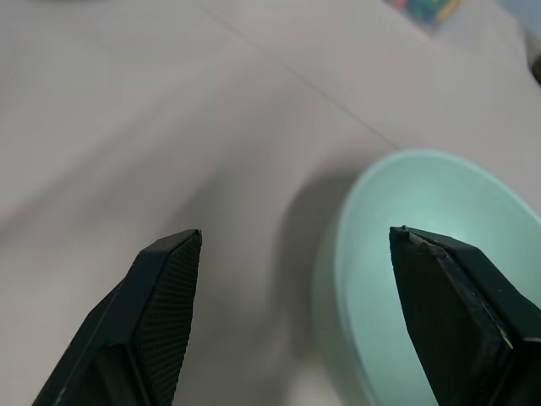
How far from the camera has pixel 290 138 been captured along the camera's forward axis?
0.211 metres

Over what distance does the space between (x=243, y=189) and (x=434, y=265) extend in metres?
0.120

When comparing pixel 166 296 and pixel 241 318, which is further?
pixel 241 318

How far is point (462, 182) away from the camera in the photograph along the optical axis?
0.184 metres

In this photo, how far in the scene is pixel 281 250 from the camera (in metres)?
0.171

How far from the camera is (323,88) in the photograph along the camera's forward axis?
0.248 metres

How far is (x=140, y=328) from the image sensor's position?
0.197 feet

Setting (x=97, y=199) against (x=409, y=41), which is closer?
(x=97, y=199)

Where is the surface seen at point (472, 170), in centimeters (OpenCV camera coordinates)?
(11.4, -1.8, 18.3)

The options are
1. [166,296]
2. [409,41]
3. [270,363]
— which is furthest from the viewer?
[409,41]

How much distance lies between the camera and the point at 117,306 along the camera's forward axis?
63 millimetres

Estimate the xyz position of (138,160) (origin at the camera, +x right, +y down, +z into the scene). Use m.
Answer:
(-0.063, -0.021, 0.164)

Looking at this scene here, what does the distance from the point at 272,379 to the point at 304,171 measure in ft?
0.377

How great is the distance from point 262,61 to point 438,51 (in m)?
0.233

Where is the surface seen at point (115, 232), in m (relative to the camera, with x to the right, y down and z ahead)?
(-0.065, 0.013, 0.145)

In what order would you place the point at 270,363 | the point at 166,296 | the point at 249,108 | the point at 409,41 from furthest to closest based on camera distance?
the point at 409,41, the point at 249,108, the point at 270,363, the point at 166,296

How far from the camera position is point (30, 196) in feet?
0.453

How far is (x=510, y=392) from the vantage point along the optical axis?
0.188 ft

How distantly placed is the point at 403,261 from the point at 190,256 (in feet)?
0.193

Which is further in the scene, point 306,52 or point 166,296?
point 306,52

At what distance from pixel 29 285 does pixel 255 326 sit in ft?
0.299

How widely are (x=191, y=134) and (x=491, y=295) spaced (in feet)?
0.512

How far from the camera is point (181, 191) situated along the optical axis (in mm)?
165
